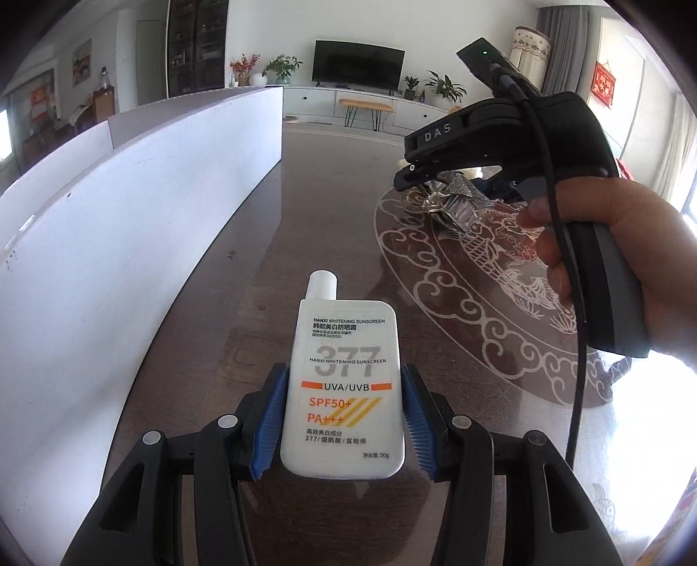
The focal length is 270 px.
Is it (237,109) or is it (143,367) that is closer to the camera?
(143,367)

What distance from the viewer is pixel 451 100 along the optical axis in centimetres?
192.6

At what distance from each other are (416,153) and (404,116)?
2.646m

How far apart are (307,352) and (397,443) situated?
5.0 centimetres

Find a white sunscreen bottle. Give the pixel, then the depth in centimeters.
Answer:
[343,383], 9.9 centimeters

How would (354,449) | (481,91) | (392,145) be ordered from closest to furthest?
(354,449) → (392,145) → (481,91)

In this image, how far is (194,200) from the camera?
0.465 feet

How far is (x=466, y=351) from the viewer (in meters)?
0.148

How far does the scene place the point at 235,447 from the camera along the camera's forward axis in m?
0.066

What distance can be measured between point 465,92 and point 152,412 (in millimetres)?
3085

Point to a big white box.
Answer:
(109, 244)

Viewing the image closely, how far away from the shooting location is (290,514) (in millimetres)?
85

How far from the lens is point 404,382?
10.1 centimetres

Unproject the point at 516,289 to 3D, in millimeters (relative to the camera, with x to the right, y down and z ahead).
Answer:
(147, -11, 192)

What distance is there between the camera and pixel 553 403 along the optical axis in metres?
0.127

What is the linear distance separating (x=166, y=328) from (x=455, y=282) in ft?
0.644

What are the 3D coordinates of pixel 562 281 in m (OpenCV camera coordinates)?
(0.107, -0.011, 0.097)

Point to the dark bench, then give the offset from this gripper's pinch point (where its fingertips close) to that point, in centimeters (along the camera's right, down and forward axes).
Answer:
(305, 209), offset (-3.1, -11.6, 9.4)

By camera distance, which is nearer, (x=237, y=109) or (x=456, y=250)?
(x=237, y=109)

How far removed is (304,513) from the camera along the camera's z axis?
86mm
